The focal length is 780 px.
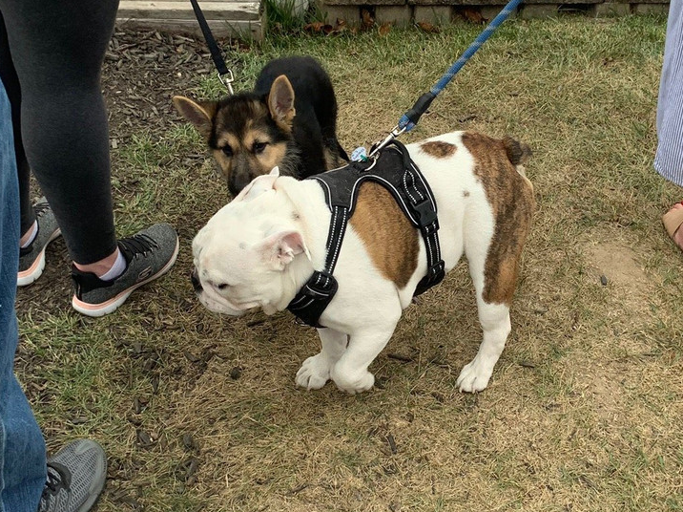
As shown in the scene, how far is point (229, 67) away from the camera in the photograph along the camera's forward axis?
5217 mm

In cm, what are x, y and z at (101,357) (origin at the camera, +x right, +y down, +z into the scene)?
(-104, 45, 348)

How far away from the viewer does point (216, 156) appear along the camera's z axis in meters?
3.74

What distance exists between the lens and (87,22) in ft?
8.91

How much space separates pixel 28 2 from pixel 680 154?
258 centimetres

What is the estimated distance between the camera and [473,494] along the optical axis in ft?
9.42

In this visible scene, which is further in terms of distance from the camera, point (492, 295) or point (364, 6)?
point (364, 6)

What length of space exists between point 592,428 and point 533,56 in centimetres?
296

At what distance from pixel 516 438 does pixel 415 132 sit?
7.34 ft

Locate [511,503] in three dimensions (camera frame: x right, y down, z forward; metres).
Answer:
(0.63, 0.92, 2.82)

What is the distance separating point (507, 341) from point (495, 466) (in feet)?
2.18

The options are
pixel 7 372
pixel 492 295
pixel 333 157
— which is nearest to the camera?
pixel 7 372

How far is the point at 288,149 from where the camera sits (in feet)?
12.1

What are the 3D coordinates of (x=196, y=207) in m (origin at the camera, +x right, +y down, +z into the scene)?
(-0.78, -0.26, 4.30)

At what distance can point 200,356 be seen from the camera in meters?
3.50

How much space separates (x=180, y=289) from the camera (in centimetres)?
380

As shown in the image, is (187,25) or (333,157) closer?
(333,157)

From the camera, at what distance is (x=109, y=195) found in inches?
129

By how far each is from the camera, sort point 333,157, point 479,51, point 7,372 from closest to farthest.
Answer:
point 7,372, point 333,157, point 479,51

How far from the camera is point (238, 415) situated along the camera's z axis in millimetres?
3238

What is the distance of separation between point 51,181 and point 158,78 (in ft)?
7.47

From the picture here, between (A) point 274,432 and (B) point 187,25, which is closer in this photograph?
(A) point 274,432

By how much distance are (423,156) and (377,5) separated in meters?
2.97
